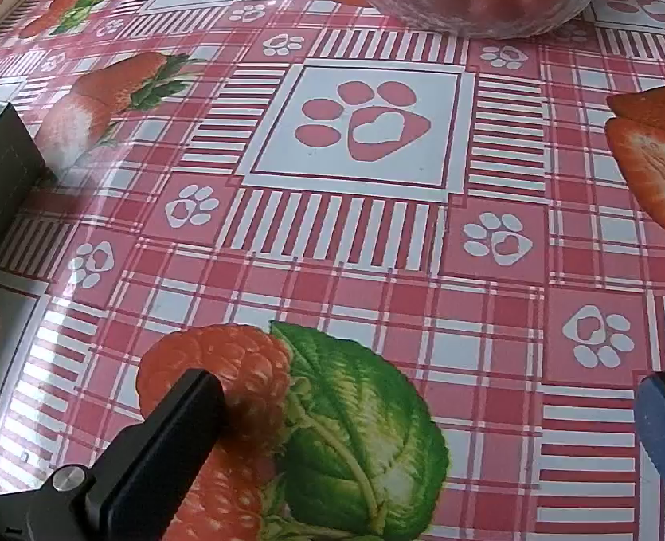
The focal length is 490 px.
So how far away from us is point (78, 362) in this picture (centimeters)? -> 13.6 centimeters
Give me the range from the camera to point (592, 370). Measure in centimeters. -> 11.0 centimeters
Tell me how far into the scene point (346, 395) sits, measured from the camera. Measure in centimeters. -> 11.9 centimeters
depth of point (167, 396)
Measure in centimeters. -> 10.2 centimeters
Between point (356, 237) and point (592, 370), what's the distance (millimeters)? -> 76 millimeters
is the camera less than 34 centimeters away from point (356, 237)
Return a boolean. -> true
